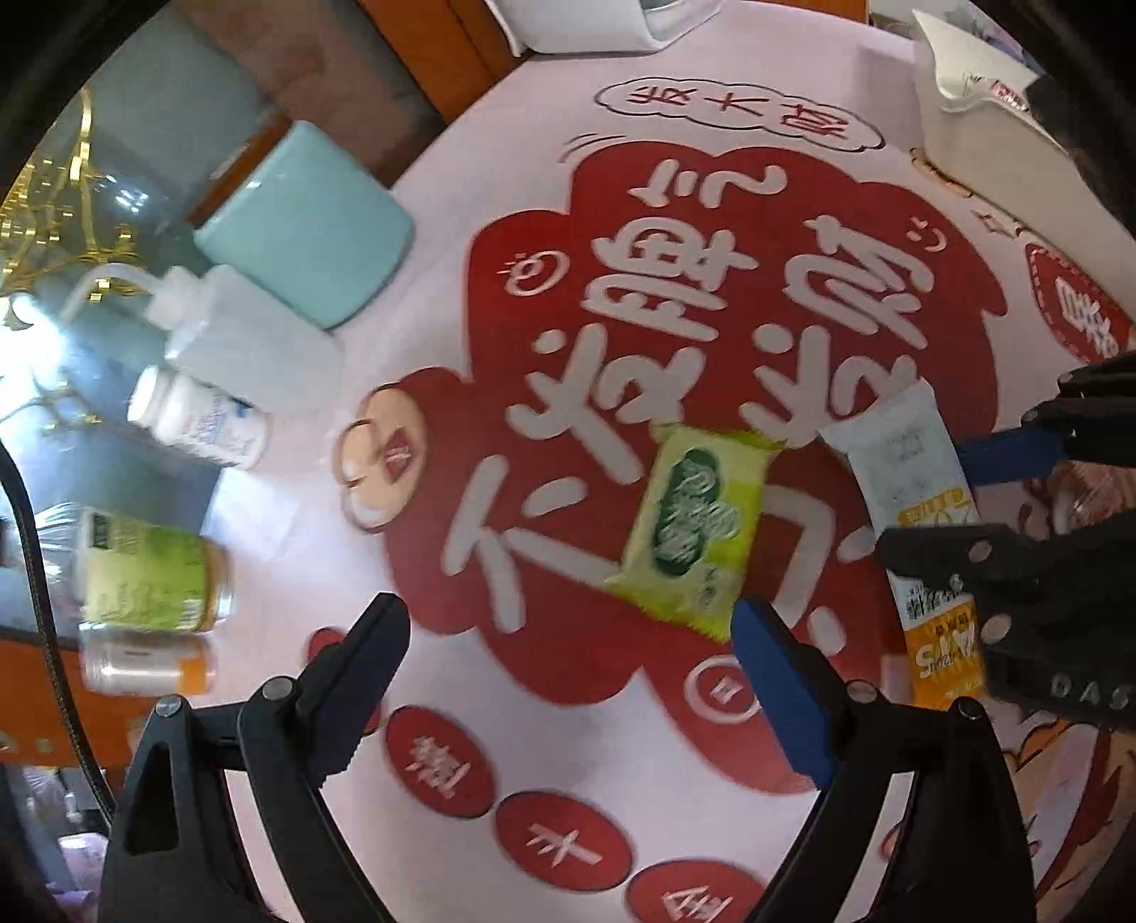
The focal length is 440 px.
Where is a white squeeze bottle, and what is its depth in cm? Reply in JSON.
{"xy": [234, 338], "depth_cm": 16.9}
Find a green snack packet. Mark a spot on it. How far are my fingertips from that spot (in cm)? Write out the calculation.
Where the fingertips would meet: at (564, 595), depth ~ 13.1 cm
Green snack packet: at (696, 524), depth ~ 13.7 cm
Forward = object depth - fingertip depth = 13.7 - 13.1 = 0.6 cm
Right of the fingertips ~ 4.3 cm
Down from the fingertips ~ -2.1 cm
Distance = sqrt(forward**2 + right**2 + down**2) = sqrt(0.6**2 + 4.3**2 + (-2.1)**2) = 4.8 cm
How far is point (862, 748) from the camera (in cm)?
5.1
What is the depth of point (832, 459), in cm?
14.1
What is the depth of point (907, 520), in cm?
10.6
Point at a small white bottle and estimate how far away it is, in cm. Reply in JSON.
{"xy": [191, 431], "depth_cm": 18.7}
